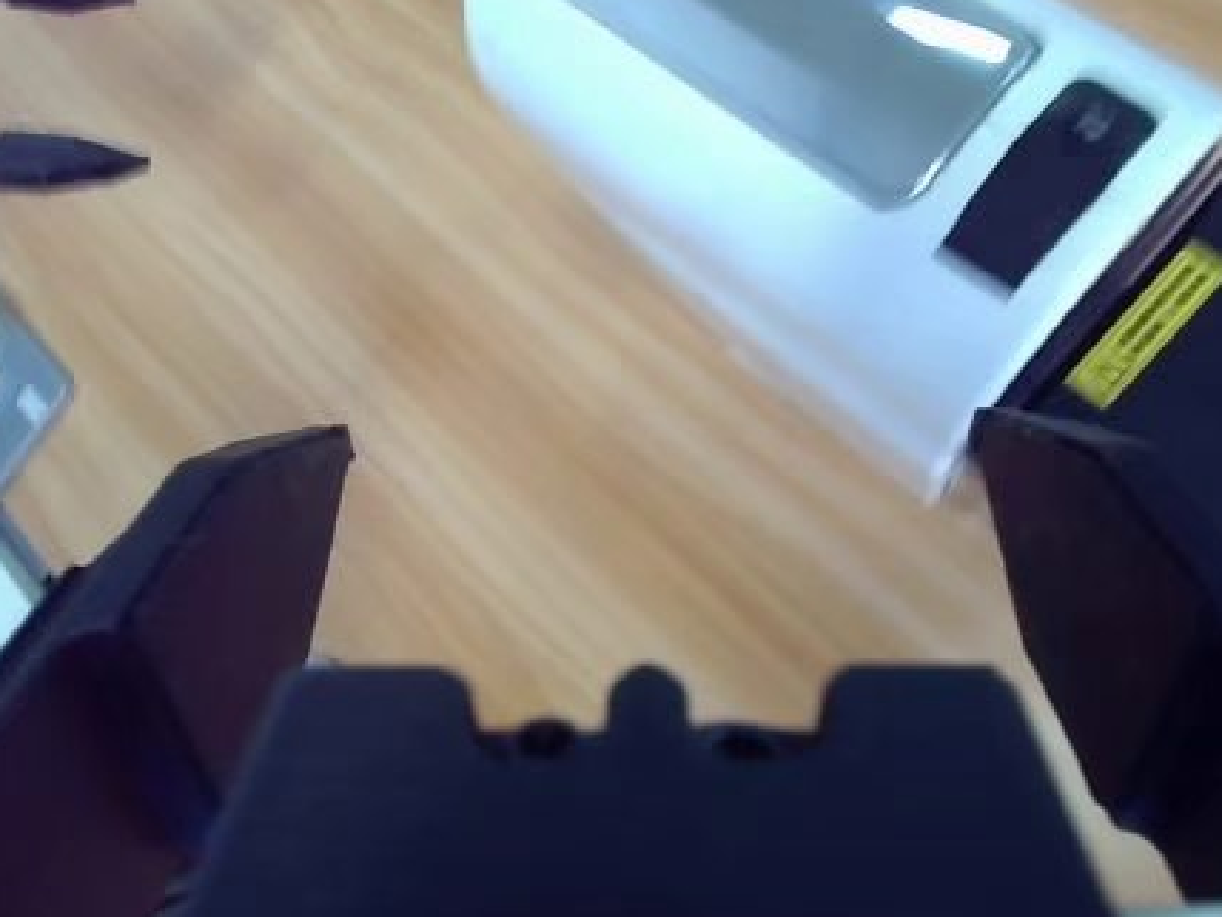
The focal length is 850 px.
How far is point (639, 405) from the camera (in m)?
0.43
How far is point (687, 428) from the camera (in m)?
0.43
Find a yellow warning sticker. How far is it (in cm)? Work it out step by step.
Position in the image: (1200, 271)
Opposite edges: (1082, 398), (1216, 251)
Apparent size = sqrt((1216 - 1082)**2 + (398 - 251)**2) = 199 px
Physical size ~ 5.0 cm
Depth = focal length * physical size / apparent size = 850 * 5.0 / 199 = 21.4 cm
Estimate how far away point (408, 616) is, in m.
0.46
